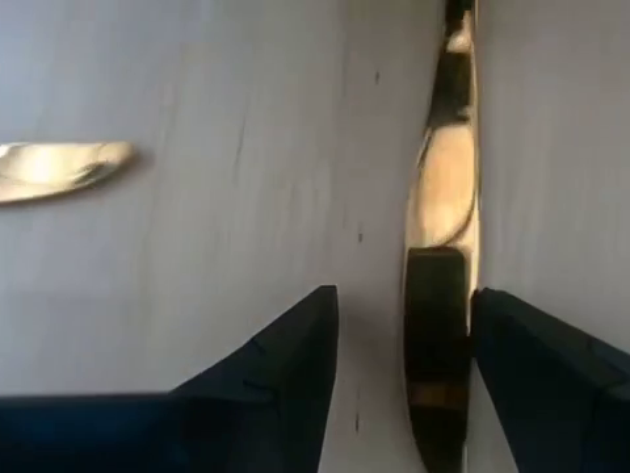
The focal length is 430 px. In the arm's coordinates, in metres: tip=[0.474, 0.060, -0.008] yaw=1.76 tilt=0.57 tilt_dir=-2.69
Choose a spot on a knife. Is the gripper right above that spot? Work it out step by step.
Knife: at (17, 171)
Spot straight below the gripper: (410, 310)
Error right in the image ≈ -0.106 m
Error up in the image ≈ 0.038 m
Image right, in the arm's axes = (cos(yaw), sin(yaw)) = (cos(1.76), sin(1.76)) = (-0.188, 0.982)
Image up, in the arm's axes = (-sin(yaw), cos(yaw)) = (-0.982, -0.188)
Move = error right × image right + error up × image up = -0.106 × (-0.188, 0.982) + 0.038 × (-0.982, -0.188) = (-0.017, -0.111) m
Target = tip + move = (0.474, 0.060) + (-0.017, -0.111) = (0.457, -0.051) m
Length of the move = √((-0.017)² + (-0.111)²) = 0.112 m
Lined up (within 0.02 m)? 0.112 ≥ 0.02, so no
